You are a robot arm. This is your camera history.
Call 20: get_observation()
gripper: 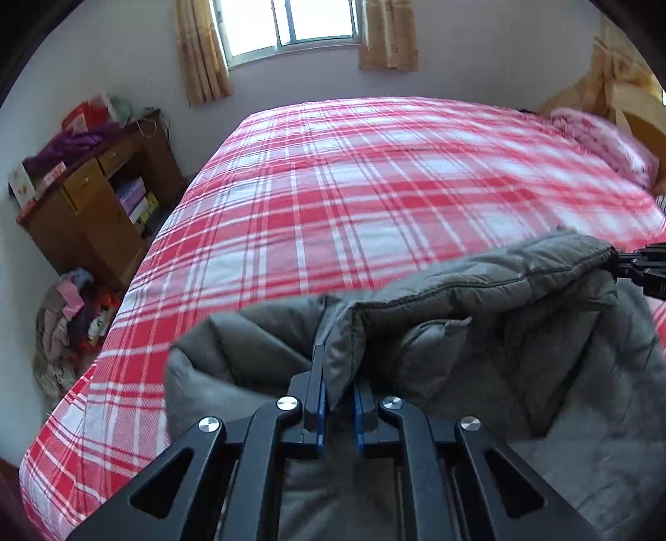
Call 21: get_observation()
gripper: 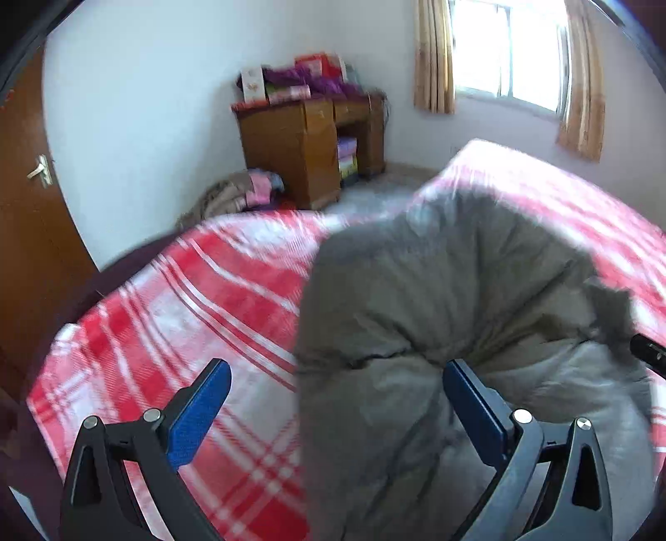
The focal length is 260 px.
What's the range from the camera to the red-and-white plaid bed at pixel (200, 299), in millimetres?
260

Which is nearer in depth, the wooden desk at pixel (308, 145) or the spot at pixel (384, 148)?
wooden desk at pixel (308, 145)

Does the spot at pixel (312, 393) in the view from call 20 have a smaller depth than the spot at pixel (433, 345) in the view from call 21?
yes

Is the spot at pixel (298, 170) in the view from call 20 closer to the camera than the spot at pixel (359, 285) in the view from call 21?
no

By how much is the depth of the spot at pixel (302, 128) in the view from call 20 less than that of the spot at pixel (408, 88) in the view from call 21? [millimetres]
1063

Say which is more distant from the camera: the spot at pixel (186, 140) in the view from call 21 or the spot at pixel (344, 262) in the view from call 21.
spot at pixel (186, 140) in the view from call 21

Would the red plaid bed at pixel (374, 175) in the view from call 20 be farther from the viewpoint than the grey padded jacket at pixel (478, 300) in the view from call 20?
yes

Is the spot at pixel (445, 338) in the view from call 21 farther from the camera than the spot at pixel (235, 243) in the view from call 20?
no

